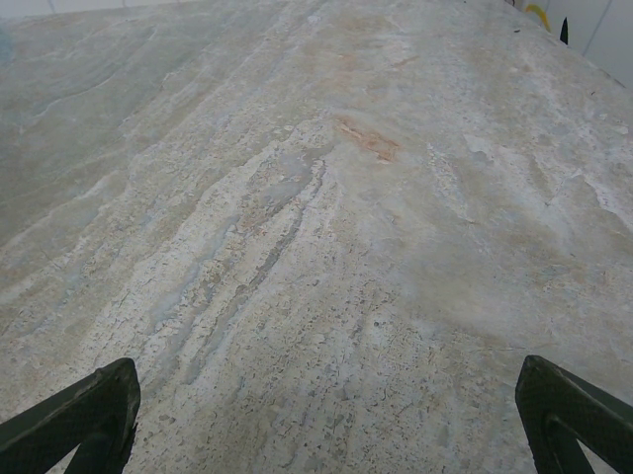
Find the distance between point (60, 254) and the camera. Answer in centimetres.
18

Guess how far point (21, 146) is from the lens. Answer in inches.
9

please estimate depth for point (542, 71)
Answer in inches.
11

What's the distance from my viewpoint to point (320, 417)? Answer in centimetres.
12

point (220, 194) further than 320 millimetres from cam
No

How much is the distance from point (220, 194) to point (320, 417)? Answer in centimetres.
12

